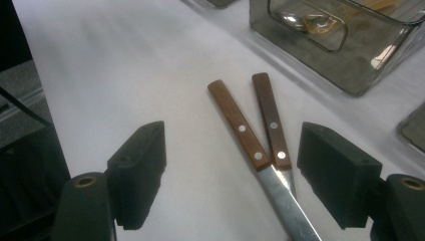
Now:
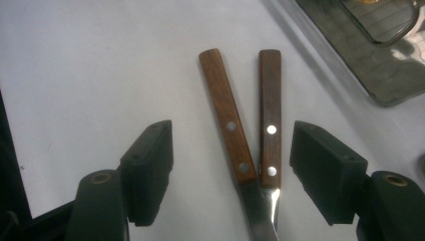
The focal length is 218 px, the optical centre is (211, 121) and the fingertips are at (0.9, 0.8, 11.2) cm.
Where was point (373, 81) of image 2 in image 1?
[341, 80]
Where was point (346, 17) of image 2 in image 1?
[308, 42]
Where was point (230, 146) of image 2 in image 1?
[243, 143]
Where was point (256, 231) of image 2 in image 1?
[279, 203]
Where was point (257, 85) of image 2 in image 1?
[255, 100]
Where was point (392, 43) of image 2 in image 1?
[340, 49]
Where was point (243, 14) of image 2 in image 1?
[234, 56]
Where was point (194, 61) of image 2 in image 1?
[205, 92]
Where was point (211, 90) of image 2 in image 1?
[221, 107]
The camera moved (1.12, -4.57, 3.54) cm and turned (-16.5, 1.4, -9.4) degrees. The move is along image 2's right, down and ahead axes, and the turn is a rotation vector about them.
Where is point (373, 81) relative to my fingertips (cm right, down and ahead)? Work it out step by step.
Same point in image 1: (341, 80)
Lens distortion: small
Corrected for the turn = (341, 80) rotated by (16.5, -1.4, 9.4) degrees = (355, 35)
Shift in y = 35 − 81 = -46 px
Pixels from centre = 35 − 121 = -86 px
Depth = (focal length × move down − pixels from centre × move ahead) / shift = (218 × (-4.57) − (-86) × 3.54) / (-46) = (-996.26 − (-304.44)) / (-46) = -691.82 / (-46) = 15.0 cm
Right of the camera = (x − centre x) × depth / focal length = (373 − 211) × 15.0 / 218 = 11.1 cm
Down from the camera = (y − centre y) × depth / focal length = (81 − 121) × 15.0 / 218 = -2.8 cm
Offset = (right, down, depth) − fingertips = (11.1, -2.8, 15.0) − (0.9, 0.8, 11.2) = (10.2, -3.6, 3.8) cm
Between the fingers? no
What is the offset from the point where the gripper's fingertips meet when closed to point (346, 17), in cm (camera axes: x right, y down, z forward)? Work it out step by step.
Same point in image 1: (308, 42)
Lens distortion: small
Corrected for the turn = (308, 42) rotated by (16.5, -1.4, 9.4) degrees = (335, -17)
Shift in y = -17 − 17 = -34 px
Pixels from centre = -17 − 121 = -138 px
Depth = (focal length × move down − pixels from centre × move ahead) / shift = (218 × (-4.57) − (-138) × 3.54) / (-34) = (-996.26 − (-488.52)) / (-34) = -507.74 / (-34) = 14.9 cm
Right of the camera = (x − centre x) × depth / focal length = (346 − 211) × 14.9 / 218 = 9.2 cm
Down from the camera = (y − centre y) × depth / focal length = (17 − 121) × 14.9 / 218 = -7.1 cm
Offset = (right, down, depth) − fingertips = (9.2, -7.1, 14.9) − (0.9, 0.8, 11.2) = (8.3, -7.9, 3.7) cm
Between the fingers? no
